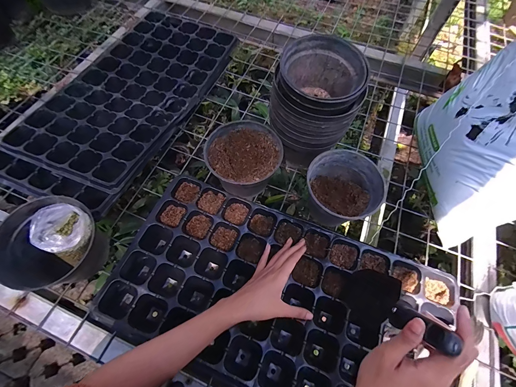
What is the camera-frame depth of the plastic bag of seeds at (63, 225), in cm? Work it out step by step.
Edge pixels: (29, 230), (91, 230)
True size across the line of sight ≈ 8.5 cm
Apparent size = 91 - 29 = 62 px
Focal length ≈ 260 px
Distance from the camera = focal length · true size / apparent size = 260 · 8.5 / 62 = 35.6 cm
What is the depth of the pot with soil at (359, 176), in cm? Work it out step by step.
Edge pixels: (308, 188), (384, 188)
True size across the line of sight ≈ 13.6 cm
Apparent size = 384 - 308 = 76 px
Distance from the camera = focal length · true size / apparent size = 260 · 13.6 / 76 = 46.5 cm
